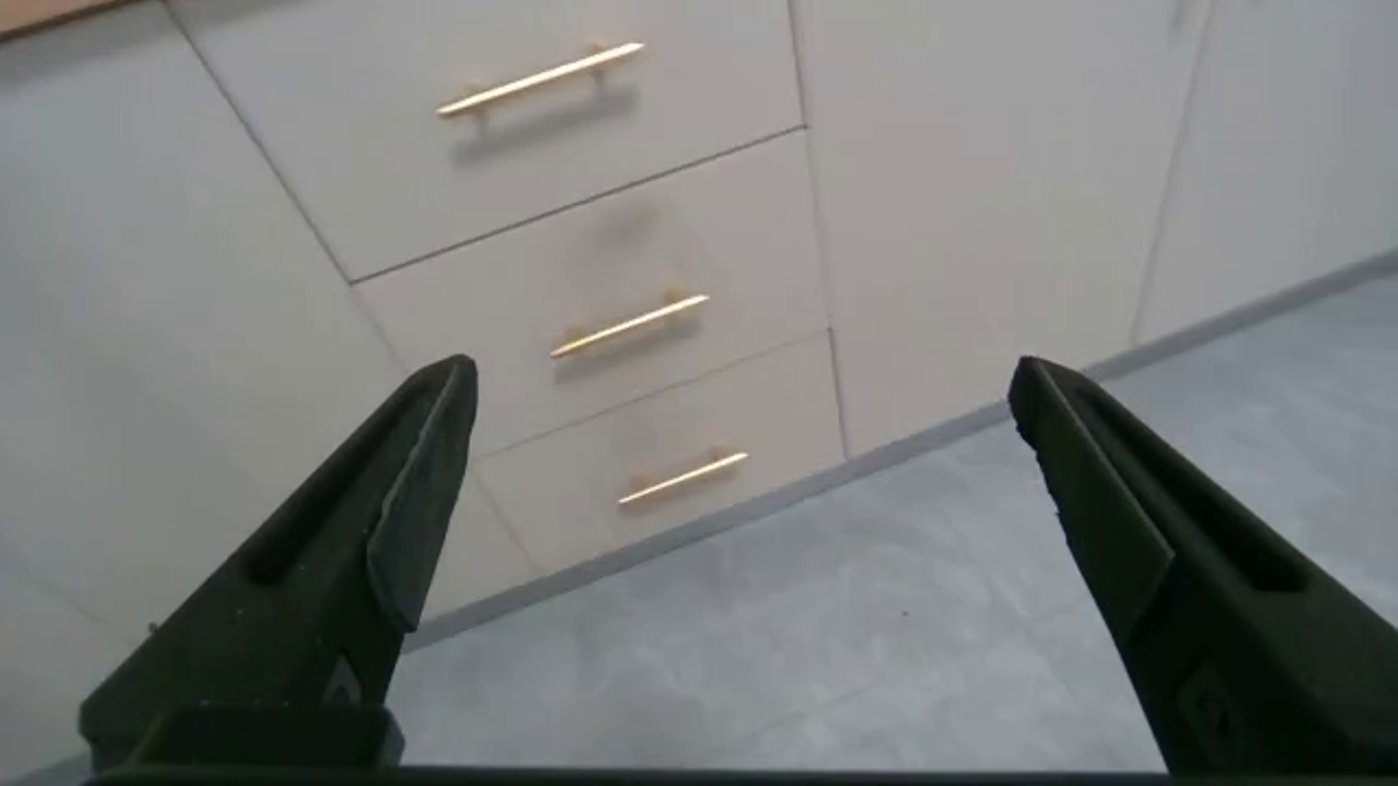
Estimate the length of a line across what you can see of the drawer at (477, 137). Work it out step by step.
Actual size ≈ 36.6 cm
Edge pixels: (260, 140), (769, 134)
Size in the image = √((769 - 260)² + (140 - 134)²) = 509 px
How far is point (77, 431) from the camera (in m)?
0.559
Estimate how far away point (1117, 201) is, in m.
0.759
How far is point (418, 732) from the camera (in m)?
0.827
